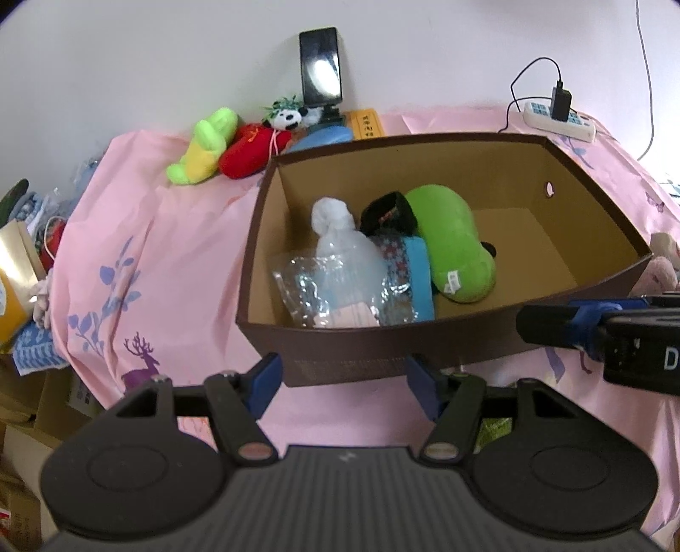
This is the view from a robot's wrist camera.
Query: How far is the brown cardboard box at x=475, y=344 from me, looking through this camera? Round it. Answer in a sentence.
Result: I'd estimate 20 centimeters.
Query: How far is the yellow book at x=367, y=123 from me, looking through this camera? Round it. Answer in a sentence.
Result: I'd estimate 55 centimeters.
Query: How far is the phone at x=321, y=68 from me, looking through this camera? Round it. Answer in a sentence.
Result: I'd estimate 48 centimeters.
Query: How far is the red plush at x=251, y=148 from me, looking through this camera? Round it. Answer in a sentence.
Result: I'd estimate 49 centimeters.
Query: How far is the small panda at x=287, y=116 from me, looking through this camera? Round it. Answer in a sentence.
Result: I'd estimate 50 centimeters.
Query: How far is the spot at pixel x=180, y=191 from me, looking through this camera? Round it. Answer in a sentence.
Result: I'd estimate 50 centimeters.
